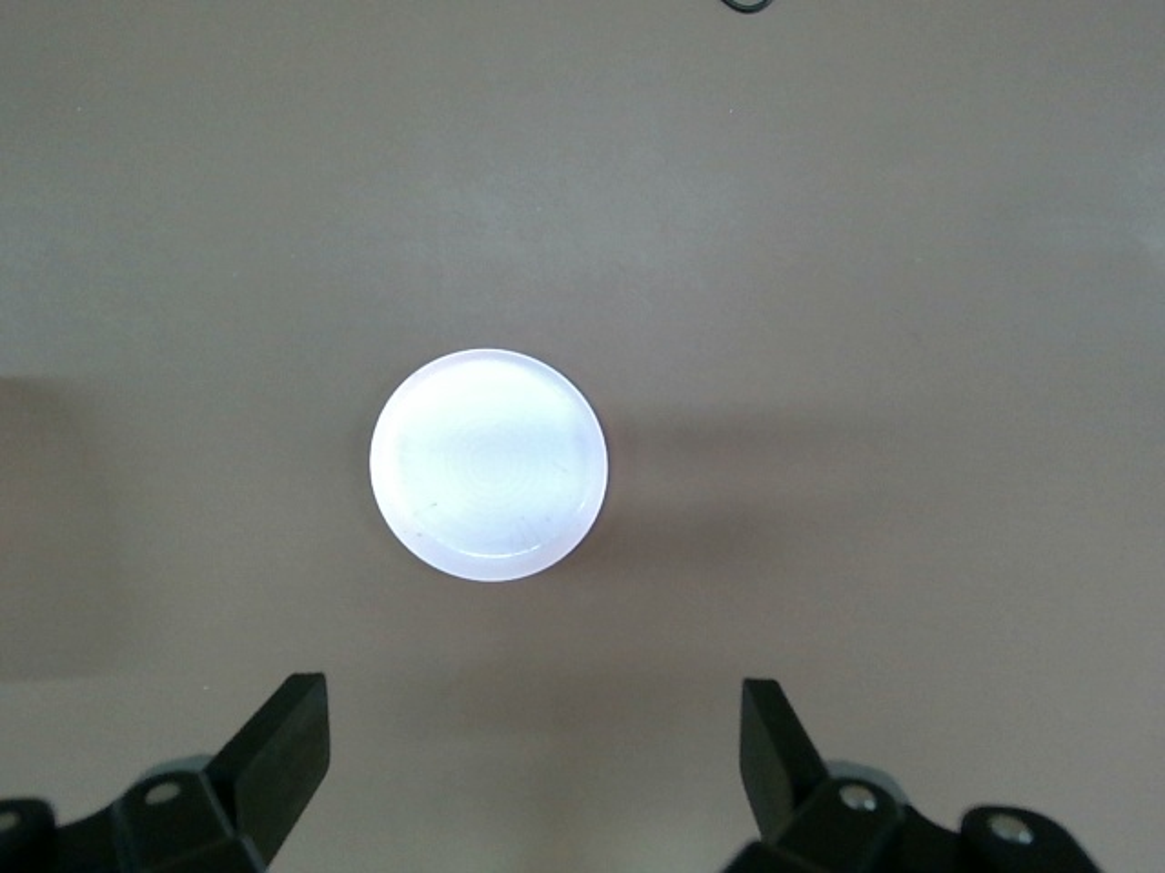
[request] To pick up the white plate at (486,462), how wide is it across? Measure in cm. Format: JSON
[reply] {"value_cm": 18.4}
